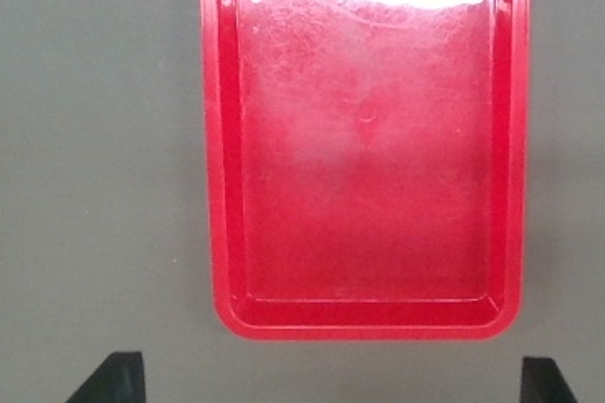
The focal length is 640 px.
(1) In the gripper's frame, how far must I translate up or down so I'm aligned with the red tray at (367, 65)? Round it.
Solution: 8 centimeters up
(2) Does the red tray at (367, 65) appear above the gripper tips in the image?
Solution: yes
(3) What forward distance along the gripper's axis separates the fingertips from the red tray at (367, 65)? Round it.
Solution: 40 centimeters
